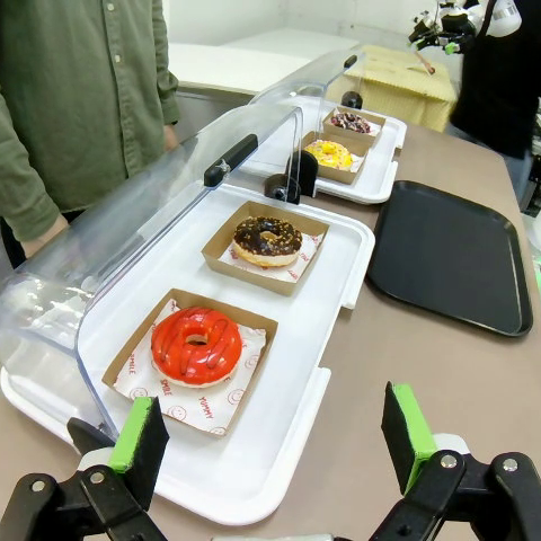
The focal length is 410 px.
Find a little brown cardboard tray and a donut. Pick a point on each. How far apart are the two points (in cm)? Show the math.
Little brown cardboard tray: at (308, 225), depth ≈ 58.8 cm
Donut: at (195, 343), depth ≈ 41.0 cm
Difference across the image ≈ 20.5 cm
Depth difference = 58.8 - 41.0 = 17.8 cm
Straight-line distance = sqrt(difference across the image^2 + depth difference^2) = sqrt(20.5^2 + 17.8^2) = 27.1 cm
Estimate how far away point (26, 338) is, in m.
0.260
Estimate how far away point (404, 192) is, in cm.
71.5
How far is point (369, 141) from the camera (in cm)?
82.2
